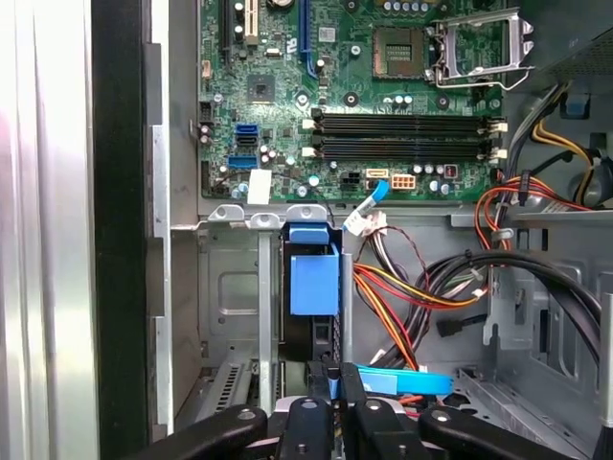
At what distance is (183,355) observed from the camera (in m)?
0.253

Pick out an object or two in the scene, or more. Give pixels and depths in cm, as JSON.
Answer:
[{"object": "disk", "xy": [315, 278], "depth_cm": 16.6}]

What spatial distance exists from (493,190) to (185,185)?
0.230 metres

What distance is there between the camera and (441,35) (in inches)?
11.84

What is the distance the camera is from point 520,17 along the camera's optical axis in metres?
0.293

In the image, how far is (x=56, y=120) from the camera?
0.308m

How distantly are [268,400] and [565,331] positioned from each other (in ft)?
0.838

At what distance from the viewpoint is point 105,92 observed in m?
0.142

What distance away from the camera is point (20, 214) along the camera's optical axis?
1.017 ft

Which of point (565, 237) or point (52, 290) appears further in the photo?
point (52, 290)

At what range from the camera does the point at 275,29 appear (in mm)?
298

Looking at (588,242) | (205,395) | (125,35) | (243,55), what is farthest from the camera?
(243,55)

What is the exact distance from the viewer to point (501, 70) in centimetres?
28.8

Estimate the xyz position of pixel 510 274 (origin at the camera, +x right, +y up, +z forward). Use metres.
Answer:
(0.148, -0.028, 0.272)

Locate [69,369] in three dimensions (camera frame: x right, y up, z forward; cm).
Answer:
(-20.1, -11.4, 31.8)

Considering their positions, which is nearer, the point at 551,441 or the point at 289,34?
the point at 551,441

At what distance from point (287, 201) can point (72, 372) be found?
0.234 m

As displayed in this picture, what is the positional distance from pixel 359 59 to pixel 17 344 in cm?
36.8
